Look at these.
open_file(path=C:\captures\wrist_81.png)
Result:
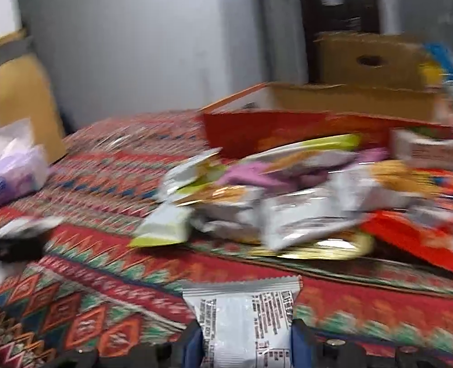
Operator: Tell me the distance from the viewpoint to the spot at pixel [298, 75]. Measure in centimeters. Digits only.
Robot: 455.8
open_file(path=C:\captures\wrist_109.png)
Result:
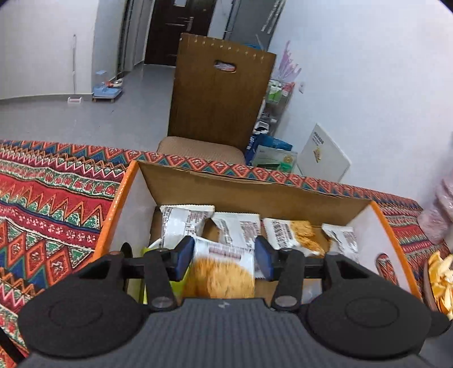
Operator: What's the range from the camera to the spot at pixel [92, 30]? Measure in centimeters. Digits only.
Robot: 138.5
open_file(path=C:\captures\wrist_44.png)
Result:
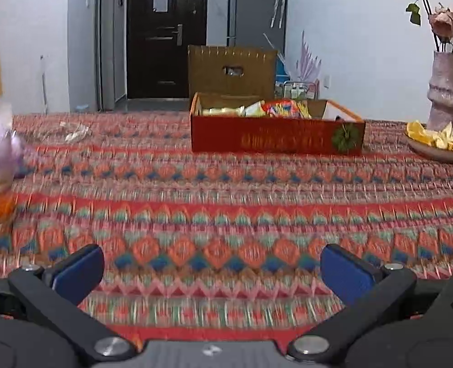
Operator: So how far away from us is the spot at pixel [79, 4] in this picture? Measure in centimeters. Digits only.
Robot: 266.6
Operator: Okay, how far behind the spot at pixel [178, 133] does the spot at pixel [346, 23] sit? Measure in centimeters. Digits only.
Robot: 99.9
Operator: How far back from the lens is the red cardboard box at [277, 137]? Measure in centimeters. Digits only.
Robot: 59.5
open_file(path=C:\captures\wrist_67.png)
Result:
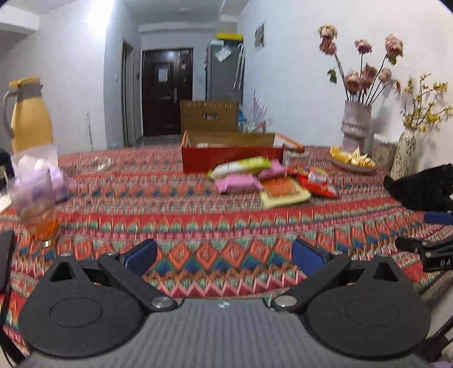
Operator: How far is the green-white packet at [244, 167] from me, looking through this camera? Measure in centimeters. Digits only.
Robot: 47.0
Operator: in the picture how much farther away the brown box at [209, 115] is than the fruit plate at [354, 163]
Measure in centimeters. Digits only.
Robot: 78.6
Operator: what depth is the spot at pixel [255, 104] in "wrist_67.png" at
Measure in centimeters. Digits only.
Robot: 247.6
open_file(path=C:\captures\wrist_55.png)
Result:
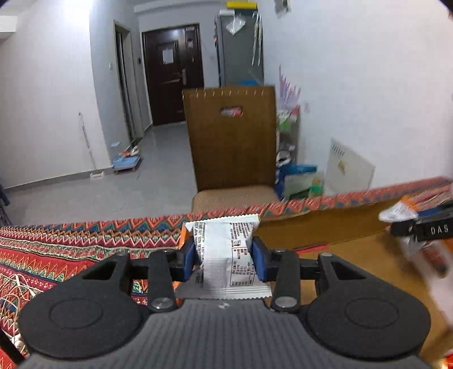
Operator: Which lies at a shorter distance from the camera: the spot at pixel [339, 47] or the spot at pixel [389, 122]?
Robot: spot at pixel [389, 122]
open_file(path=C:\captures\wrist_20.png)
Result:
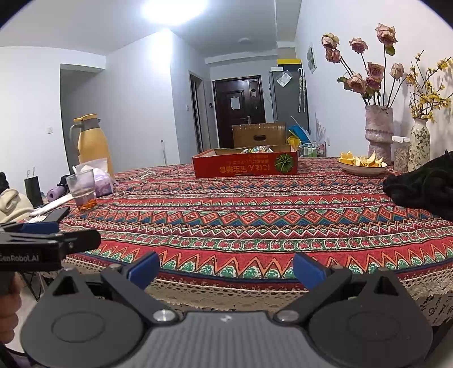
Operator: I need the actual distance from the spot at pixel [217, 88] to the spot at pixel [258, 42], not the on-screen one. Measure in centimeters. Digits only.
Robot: 158.3
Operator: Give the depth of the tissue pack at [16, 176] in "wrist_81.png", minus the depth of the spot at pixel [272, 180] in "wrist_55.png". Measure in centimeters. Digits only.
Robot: -47.6
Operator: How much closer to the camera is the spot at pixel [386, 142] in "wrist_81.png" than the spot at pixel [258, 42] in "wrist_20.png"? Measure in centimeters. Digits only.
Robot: 295.3
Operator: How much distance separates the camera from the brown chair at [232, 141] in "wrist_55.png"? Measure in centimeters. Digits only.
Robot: 87.4
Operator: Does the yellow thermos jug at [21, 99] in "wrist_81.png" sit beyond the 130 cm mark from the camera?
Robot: No.
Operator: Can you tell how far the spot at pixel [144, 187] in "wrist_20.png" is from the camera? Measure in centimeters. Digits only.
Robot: 64.8
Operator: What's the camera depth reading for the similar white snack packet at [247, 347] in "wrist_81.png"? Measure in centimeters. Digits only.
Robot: 11.6
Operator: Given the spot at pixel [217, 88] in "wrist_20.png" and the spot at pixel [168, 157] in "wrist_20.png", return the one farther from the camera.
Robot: spot at pixel [217, 88] in "wrist_20.png"
